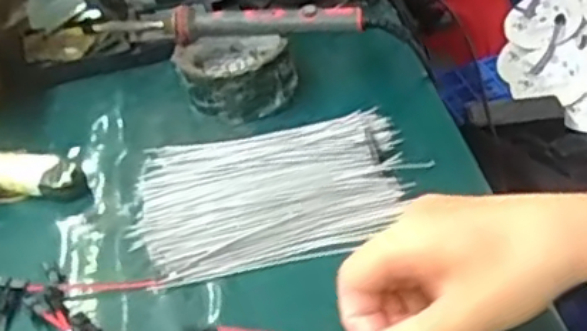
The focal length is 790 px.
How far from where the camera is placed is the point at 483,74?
3.804 ft

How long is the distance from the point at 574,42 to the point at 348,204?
76.7 centimetres

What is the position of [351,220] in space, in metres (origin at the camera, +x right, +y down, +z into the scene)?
(0.035, 0.033, 0.472)

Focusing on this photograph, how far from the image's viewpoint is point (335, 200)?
48.1cm

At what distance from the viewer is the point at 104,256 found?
0.491 m

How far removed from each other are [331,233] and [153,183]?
0.128 meters

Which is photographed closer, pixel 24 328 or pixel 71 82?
pixel 24 328

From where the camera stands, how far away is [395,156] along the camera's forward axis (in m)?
0.507

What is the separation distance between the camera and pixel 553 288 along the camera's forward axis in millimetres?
319

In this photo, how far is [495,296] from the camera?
317 millimetres

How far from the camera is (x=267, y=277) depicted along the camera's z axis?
458 millimetres

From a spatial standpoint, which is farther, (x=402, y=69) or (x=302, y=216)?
(x=402, y=69)

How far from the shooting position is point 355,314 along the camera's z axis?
0.352m

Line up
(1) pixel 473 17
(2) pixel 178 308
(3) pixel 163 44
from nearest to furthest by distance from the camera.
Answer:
(2) pixel 178 308, (3) pixel 163 44, (1) pixel 473 17

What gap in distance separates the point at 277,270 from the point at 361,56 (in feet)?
0.741

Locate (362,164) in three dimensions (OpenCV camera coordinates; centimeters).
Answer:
(4.4, 0.0, 49.6)

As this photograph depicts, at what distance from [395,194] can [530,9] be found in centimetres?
82.4

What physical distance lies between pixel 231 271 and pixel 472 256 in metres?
0.184

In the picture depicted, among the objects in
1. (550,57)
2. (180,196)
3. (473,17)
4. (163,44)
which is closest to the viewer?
(180,196)

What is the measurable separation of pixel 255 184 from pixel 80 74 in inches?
9.20

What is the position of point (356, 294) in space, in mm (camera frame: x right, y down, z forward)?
(29, 57, 353)

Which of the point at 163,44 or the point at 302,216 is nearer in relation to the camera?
the point at 302,216

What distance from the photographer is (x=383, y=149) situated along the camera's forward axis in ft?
1.689
